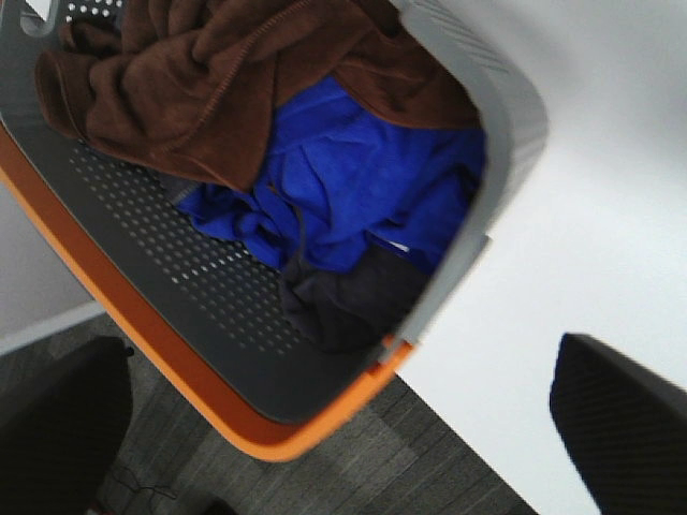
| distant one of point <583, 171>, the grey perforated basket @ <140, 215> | the grey perforated basket @ <140, 215> |
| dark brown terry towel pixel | <205, 86> |
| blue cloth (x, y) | <354, 182> |
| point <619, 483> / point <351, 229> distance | 30 cm |
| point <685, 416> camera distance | 8 cm |
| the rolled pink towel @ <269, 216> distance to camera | not in view |
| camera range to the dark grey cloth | 42 cm |
